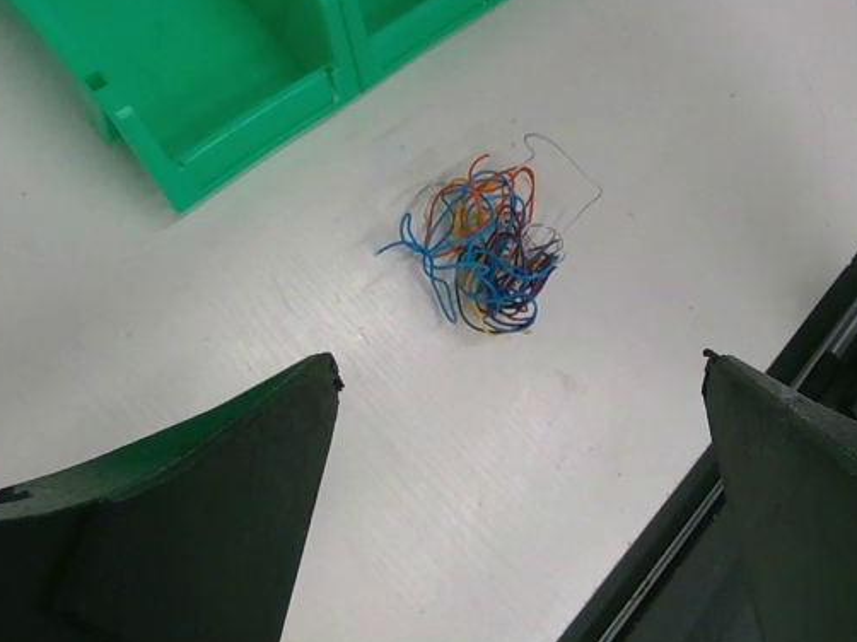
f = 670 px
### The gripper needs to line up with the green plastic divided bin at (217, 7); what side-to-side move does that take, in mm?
Left 172 millimeters.

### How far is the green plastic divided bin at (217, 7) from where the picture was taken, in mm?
373 millimeters.

